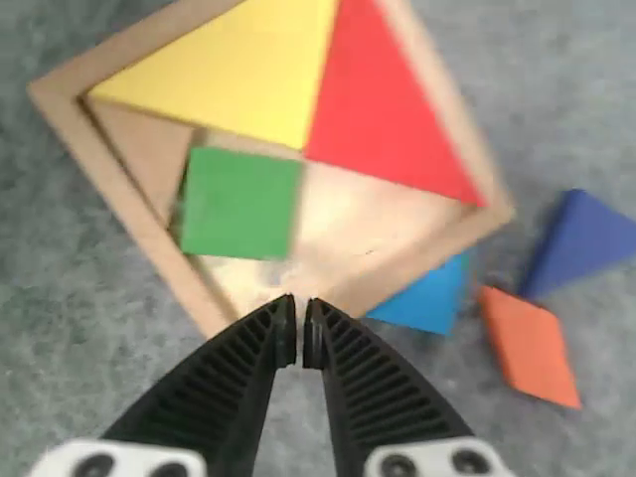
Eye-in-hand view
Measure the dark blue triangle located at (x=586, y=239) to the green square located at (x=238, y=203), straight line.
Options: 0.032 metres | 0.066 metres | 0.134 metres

0.134 metres

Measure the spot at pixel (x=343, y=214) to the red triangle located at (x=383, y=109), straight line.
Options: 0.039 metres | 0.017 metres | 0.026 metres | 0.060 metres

0.039 metres

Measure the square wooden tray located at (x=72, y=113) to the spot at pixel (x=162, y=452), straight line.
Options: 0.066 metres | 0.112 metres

0.112 metres

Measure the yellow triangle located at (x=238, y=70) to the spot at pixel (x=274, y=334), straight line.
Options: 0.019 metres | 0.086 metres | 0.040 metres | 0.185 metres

0.086 metres

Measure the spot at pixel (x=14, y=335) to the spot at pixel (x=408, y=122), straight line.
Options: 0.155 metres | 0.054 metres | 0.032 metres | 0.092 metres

0.155 metres

